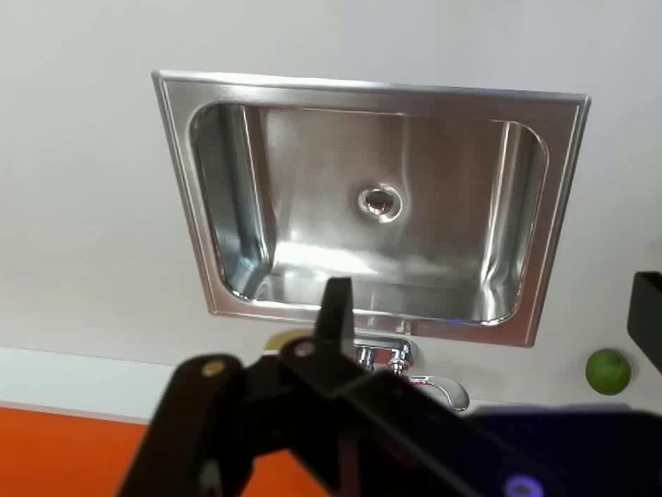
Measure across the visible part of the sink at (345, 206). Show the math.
True size ≈ 47.9 cm
Edges: (182, 197), (560, 220)
Size in the image = √((560 - 182)² + (220 - 197)²) = 379 px
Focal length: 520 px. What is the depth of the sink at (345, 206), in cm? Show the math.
Depth = focal length · true size / size in the image = 520 · 47.9 / 379 = 65.7 cm
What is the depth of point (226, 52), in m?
0.560
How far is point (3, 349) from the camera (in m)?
0.890
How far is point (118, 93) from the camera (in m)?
0.604
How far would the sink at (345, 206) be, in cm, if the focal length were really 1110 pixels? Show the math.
Depth = focal length · true size / size in the image = 1110 · 47.9 / 379 = 140.3 cm
